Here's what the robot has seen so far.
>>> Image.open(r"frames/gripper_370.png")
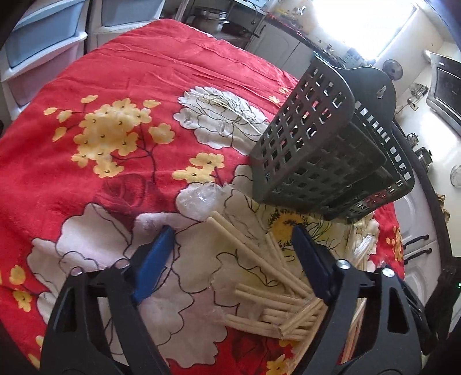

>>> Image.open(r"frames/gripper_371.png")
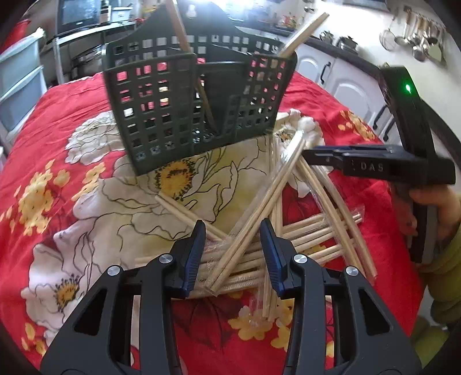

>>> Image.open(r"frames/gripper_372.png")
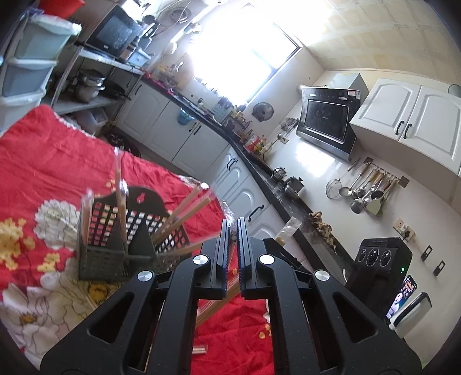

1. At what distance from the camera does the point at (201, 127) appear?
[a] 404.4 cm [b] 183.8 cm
[b]
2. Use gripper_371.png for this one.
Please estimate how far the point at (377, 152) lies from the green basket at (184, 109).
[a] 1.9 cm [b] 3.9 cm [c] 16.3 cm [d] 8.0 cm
[c]
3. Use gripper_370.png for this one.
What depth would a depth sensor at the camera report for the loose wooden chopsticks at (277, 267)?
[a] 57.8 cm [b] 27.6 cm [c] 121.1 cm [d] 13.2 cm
[d]
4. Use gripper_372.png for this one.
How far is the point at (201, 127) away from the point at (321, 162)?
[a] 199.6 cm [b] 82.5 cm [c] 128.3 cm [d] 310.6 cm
[c]
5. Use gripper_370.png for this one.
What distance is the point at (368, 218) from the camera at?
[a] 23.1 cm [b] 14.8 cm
[a]
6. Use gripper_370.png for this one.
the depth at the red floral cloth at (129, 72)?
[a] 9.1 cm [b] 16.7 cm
[b]
